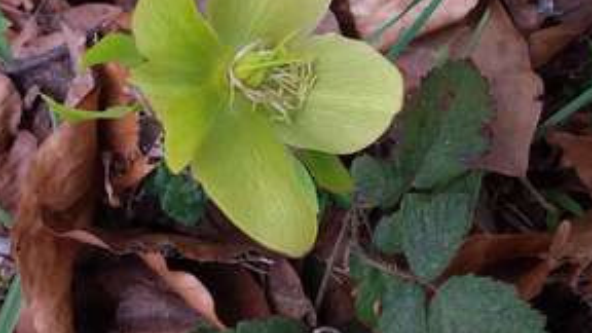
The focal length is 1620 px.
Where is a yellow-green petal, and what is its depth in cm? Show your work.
Position in the image: (257, 181)
Edge pixels: (216, 120), (307, 251)
Span in the image = sqrt((307 - 216)**2 + (251 - 120)**2) = 160 px
Actual span ~ 2.8 cm
Distance from the camera = focal length * actual span / span in the image = 1620 * 2.8 / 160 = 28.4 cm
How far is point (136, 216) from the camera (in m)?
0.357
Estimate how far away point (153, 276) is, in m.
0.353
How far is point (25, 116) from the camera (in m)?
0.376
